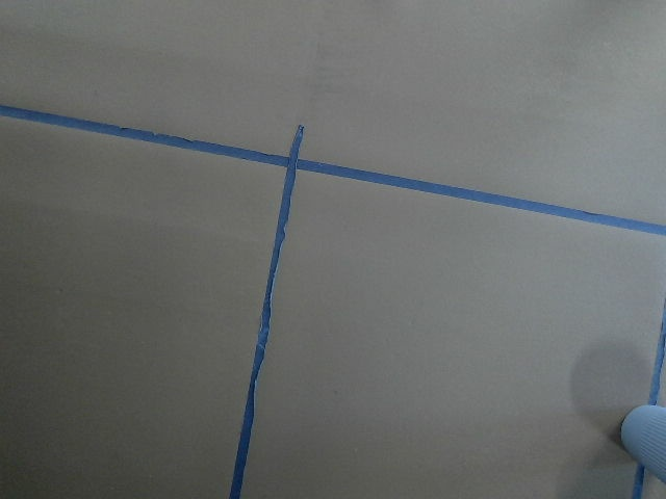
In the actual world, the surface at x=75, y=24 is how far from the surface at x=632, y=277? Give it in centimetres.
60.2 cm
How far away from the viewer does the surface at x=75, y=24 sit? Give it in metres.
0.461 m
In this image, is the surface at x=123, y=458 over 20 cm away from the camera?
Yes
